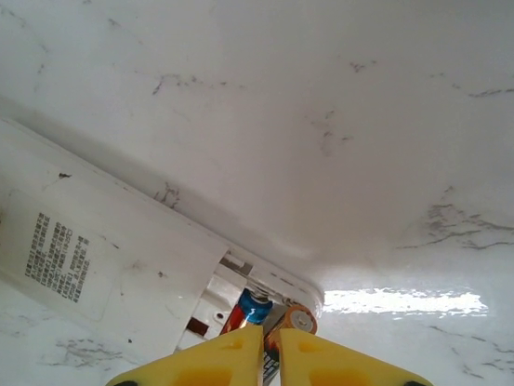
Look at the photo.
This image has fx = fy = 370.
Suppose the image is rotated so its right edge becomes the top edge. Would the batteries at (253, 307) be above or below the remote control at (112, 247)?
Above.

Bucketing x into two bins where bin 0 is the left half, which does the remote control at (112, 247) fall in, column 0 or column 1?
Column 0.

